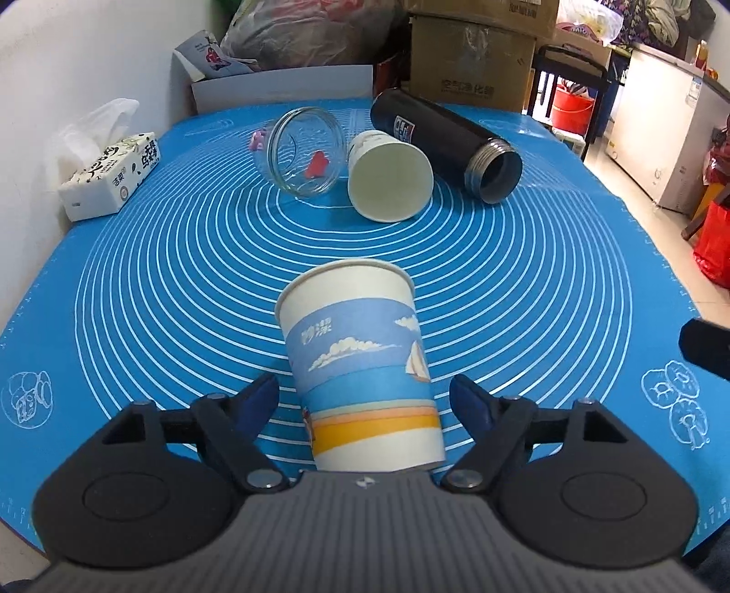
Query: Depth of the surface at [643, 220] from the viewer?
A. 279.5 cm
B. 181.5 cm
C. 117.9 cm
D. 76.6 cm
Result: C. 117.9 cm
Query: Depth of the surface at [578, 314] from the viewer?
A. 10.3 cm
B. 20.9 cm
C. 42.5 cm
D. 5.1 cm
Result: B. 20.9 cm
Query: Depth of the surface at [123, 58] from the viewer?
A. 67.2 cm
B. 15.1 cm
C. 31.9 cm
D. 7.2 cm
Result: C. 31.9 cm
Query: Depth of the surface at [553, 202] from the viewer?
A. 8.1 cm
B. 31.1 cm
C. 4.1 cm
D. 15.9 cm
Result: B. 31.1 cm
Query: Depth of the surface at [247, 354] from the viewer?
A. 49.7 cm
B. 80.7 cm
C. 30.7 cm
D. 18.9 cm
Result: D. 18.9 cm
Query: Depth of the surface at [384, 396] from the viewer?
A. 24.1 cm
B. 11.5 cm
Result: B. 11.5 cm
